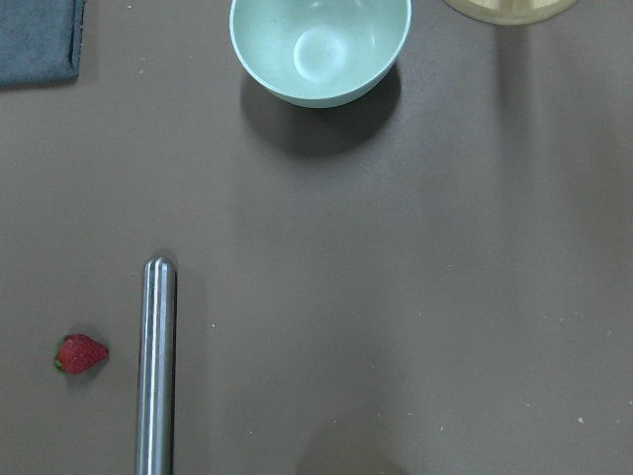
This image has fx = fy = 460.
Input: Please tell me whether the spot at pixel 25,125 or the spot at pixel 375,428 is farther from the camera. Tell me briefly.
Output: The spot at pixel 25,125 is more distant.
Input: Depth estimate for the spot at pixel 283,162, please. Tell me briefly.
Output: About 14.9 inches.
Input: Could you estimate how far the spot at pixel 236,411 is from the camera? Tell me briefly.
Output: 13.8 inches, roughly.
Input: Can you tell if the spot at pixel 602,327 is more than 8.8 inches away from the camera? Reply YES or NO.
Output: YES
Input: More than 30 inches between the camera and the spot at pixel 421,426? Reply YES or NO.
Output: NO
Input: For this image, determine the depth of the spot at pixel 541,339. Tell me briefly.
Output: It's 13.1 inches away.
